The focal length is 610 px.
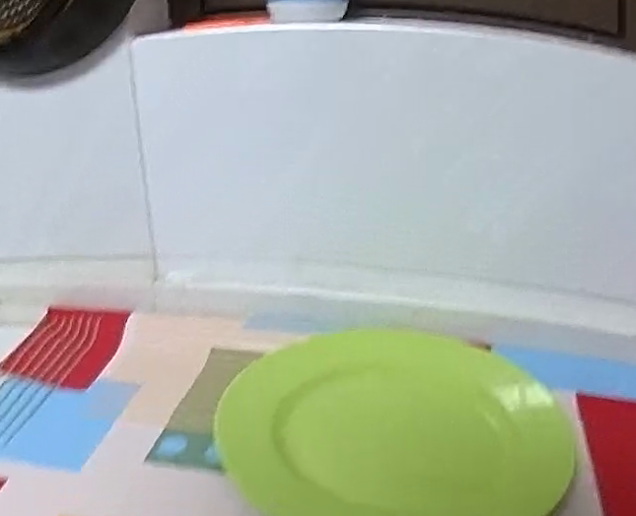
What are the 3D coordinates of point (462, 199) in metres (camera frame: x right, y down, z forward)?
(0.105, -0.046, 0.436)

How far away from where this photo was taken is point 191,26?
17.99 inches

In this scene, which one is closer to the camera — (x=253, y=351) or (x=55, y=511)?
(x=55, y=511)

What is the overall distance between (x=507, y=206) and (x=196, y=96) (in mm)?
237

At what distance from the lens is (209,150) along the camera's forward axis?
45.7cm

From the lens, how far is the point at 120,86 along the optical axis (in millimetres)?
448

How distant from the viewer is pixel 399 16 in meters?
0.45

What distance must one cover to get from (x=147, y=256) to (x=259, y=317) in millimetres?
112

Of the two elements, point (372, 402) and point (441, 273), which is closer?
point (372, 402)

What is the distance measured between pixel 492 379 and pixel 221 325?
0.21 m

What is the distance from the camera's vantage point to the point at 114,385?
42.1 centimetres

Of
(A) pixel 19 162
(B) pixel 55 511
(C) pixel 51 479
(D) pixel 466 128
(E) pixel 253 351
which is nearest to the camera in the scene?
(B) pixel 55 511

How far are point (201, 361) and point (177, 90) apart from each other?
0.21 m

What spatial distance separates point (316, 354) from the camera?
42.6 cm

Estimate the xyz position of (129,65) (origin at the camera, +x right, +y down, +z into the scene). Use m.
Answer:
(-0.137, -0.156, 0.441)

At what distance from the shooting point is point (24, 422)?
0.38m

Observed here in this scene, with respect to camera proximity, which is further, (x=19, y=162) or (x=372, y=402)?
(x=19, y=162)

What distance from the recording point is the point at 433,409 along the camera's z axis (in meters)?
0.39

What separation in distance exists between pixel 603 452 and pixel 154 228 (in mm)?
378

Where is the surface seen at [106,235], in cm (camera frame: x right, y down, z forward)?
(-17.8, -2.5, 50.0)

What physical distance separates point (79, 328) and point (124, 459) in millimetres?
178

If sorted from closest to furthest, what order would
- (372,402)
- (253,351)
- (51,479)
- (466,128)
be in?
(51,479), (372,402), (466,128), (253,351)

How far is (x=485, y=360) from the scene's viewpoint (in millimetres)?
419
